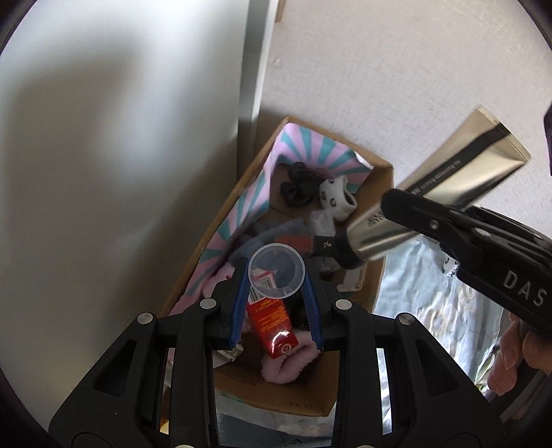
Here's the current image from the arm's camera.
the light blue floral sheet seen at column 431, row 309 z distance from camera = 31.0 centimetres.
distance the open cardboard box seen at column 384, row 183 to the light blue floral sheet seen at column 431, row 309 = 27.4 centimetres.
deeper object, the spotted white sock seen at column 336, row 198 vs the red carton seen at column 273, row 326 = The spotted white sock.
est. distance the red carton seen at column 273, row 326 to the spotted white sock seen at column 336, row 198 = 21.5 centimetres.
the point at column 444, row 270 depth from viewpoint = 34.6 centimetres.
